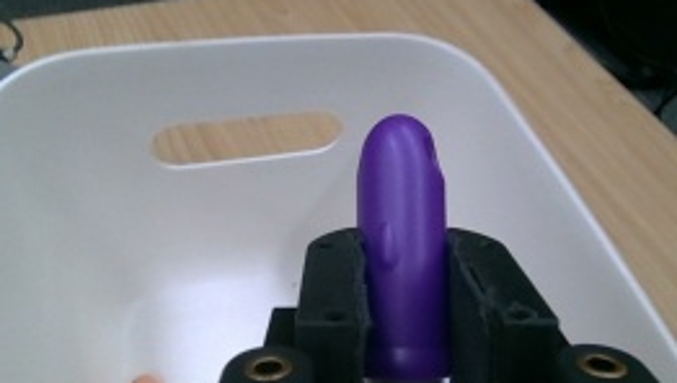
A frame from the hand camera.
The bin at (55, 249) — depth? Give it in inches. The bin at (55, 249) sits about 8.6 inches away.
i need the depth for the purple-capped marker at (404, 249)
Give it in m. Somewhere near 0.094 metres.
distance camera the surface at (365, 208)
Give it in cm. 10.4 centimetres.
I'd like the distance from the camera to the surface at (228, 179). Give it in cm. 25.9 centimetres from the camera.
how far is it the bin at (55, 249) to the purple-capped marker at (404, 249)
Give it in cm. Approximately 17.5 centimetres.
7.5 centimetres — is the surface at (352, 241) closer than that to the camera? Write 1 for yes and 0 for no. 0
